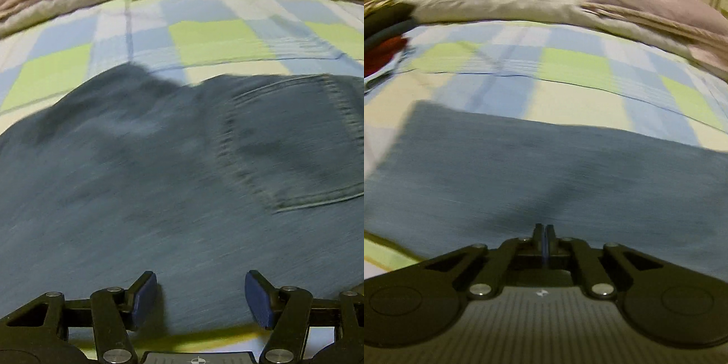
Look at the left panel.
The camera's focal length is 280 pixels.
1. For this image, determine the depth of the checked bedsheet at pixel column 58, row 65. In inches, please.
16.8 inches
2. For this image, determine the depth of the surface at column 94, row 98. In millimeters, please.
272 millimeters
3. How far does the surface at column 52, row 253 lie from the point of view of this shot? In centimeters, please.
19.6 centimeters
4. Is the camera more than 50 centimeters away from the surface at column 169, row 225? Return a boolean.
false
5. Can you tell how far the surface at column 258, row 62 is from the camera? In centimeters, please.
37.4 centimeters
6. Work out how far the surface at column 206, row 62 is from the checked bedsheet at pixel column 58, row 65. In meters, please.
0.255 meters
